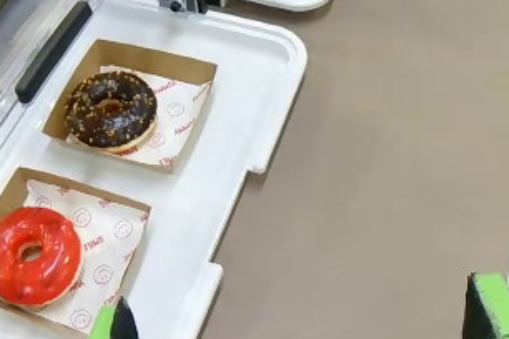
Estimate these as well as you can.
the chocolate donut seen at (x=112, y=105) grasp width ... 9 centimetres
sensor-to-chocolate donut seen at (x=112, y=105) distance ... 60 centimetres
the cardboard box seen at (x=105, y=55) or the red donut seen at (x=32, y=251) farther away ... The cardboard box
